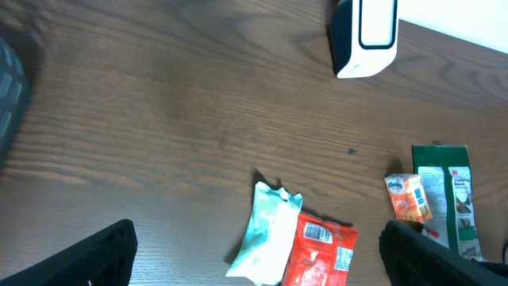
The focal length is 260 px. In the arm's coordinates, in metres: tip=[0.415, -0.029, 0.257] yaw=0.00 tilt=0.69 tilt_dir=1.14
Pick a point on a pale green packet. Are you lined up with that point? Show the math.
Pale green packet: pixel (266, 233)
Spot straight below the gripper: (189, 198)
Gap right in the picture ~ 0.098 m
Gap up in the picture ~ -0.045 m
Picture right, in the arm's axes = (cos(yaw), sin(yaw)) = (cos(0.00), sin(0.00)) = (1.000, 0.000)
Picture up, in the arm's axes = (-sin(yaw), cos(yaw)) = (0.000, 1.000)
Move = gap right * picture right + gap up * picture up = 0.098 * (1.000, 0.000) + (-0.045) * (0.000, 1.000) = (0.098, -0.045) m
Goal = tip + move = (0.415, -0.029) + (0.098, -0.045) = (0.513, -0.074) m
Distance to move = sqrt(0.098**2 + (-0.045)**2) = 0.108 m
Lined up (within 0.02 m)? 0.108 >= 0.02, so no
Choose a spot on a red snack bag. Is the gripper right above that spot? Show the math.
Red snack bag: pixel (321, 254)
Spot straight below the gripper: (189, 198)
Gap right in the picture ~ 0.179 m
Gap up in the picture ~ -0.076 m
Picture right, in the arm's axes = (cos(yaw), sin(yaw)) = (cos(0.00), sin(0.00)) = (1.000, 0.000)
Picture up, in the arm's axes = (-sin(yaw), cos(yaw)) = (0.000, 1.000)
Move = gap right * picture right + gap up * picture up = 0.179 * (1.000, 0.000) + (-0.076) * (0.000, 1.000) = (0.179, -0.076) m
Goal = tip + move = (0.415, -0.029) + (0.179, -0.076) = (0.594, -0.105) m
Distance to move = sqrt(0.179**2 + (-0.076)**2) = 0.194 m
Lined up (within 0.02 m)? 0.194 >= 0.02, so no
